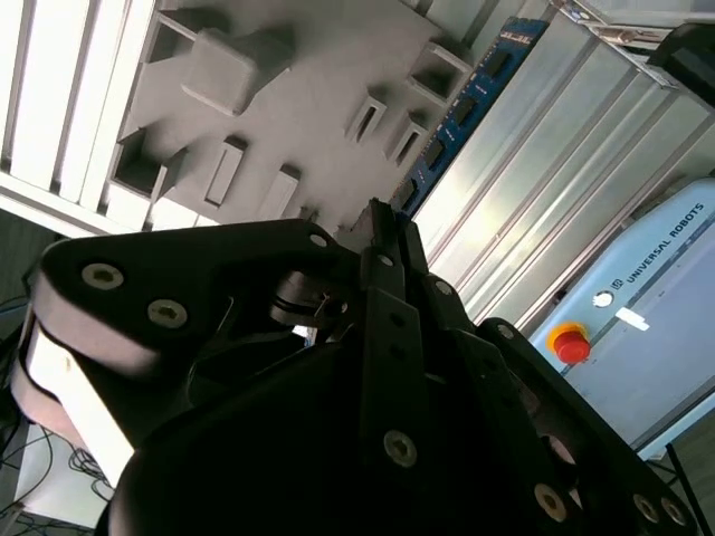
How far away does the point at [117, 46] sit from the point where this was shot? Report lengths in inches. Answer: ~12.3 inches.
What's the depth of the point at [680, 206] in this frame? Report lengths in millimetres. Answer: ~338 millimetres.
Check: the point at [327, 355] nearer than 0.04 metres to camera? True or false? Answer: False.
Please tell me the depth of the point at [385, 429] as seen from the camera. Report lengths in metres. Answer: ~0.069 metres.
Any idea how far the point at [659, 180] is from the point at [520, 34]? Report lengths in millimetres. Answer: ~292 millimetres.
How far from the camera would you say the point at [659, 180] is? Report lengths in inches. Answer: ~14.3 inches.
